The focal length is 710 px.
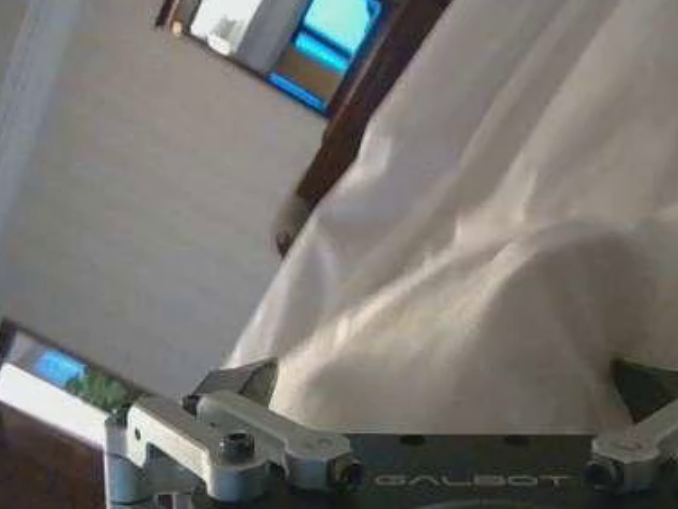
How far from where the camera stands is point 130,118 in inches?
152.18

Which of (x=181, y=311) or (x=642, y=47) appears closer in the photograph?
(x=642, y=47)

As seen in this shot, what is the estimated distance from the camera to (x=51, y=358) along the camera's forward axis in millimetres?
4866

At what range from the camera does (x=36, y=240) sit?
439.2 centimetres

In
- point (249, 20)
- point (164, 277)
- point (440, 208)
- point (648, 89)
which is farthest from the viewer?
point (164, 277)

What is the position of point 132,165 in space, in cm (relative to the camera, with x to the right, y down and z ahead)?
(-112.7, -49.9, 400.5)

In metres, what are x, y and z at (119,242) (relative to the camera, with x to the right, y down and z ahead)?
(-1.266, -0.076, 4.279)

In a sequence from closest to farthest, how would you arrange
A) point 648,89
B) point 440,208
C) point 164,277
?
point 648,89, point 440,208, point 164,277

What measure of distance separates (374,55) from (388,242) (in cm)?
263.5

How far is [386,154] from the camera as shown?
0.523m

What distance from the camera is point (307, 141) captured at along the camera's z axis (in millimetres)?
3727

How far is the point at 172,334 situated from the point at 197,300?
333mm

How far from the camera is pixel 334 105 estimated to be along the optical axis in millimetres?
3564

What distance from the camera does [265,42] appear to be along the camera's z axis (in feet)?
11.414

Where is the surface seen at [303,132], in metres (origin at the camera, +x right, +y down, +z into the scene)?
(-0.177, -0.641, 3.709)

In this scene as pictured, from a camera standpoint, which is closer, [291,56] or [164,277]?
[291,56]

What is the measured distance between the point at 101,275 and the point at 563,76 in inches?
167.47

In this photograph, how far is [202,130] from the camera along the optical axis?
3.818 meters

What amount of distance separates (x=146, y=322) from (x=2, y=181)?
1.159m

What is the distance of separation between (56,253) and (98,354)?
737 mm

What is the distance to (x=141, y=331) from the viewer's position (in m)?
4.571

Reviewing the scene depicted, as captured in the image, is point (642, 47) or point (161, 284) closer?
point (642, 47)

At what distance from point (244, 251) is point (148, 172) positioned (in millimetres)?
684
